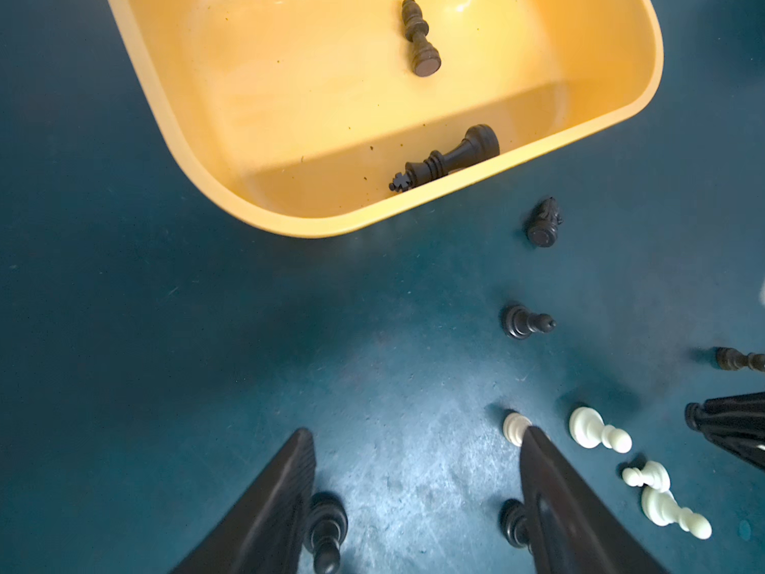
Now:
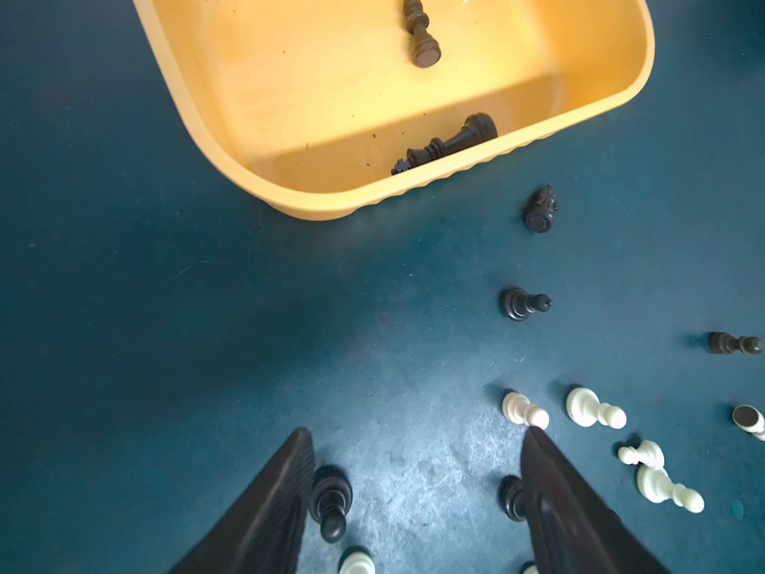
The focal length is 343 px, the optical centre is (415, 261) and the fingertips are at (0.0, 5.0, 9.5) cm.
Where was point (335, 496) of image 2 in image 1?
[330, 527]
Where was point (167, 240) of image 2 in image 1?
[156, 260]
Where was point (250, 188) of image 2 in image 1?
[240, 215]
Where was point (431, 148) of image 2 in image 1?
[430, 161]
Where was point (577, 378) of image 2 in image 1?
[580, 396]
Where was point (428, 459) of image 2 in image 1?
[427, 483]
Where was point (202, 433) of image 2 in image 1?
[191, 459]
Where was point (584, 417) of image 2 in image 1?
[587, 439]
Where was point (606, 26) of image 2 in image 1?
[612, 32]
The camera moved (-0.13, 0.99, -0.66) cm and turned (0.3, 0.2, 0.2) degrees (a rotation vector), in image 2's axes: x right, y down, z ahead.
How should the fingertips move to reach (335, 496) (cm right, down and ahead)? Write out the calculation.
Match in image 1: (330, 527)
Lens distortion: small
Corrected for the turn = (330, 527) rotated by (-0.3, -0.2, -0.2) degrees = (329, 530)
Disparity in y = 530 - 496 = 34 px
Pixels from centre = 530 - 261 = 269 px
Depth = (focal length × move down - pixels from centre × move ahead) / disparity = (343 × 0.99 - 269 × (-0.66)) / 34 = (339.57 - (-177.54)) / 34 = 517.11 / 34 = 15.2 cm
Right of the camera ≈ -3.5 cm
Down from the camera ≈ 9.8 cm
Offset = (right, down, depth) - fingertips = (-3.5, 9.8, 15.2) - (0.0, 5.0, 9.5) = (-3.5, 4.8, 5.7) cm
Between the fingers? no
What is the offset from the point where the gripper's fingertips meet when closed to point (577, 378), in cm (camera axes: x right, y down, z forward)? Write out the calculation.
Match in image 1: (580, 396)
Lens distortion: small
Corrected for the turn = (580, 396) rotated by (-0.3, -0.2, -0.2) degrees = (579, 397)
Disparity in y = 397 - 378 = 19 px
Pixels from centre = 397 - 261 = 136 px
Depth = (focal length × move down - pixels from centre × move ahead) / disparity = (343 × 0.99 - 136 × (-0.66)) / 19 = (339.57 - (-89.76)) / 19 = 429.33 / 19 = 22.6 cm
Right of the camera ≈ 10.7 cm
Down from the camera ≈ 7.2 cm
Offset = (right, down, depth) - fingertips = (10.7, 7.2, 22.6) - (0.0, 5.0, 9.5) = (10.7, 2.2, 13.1) cm
Between the fingers? no
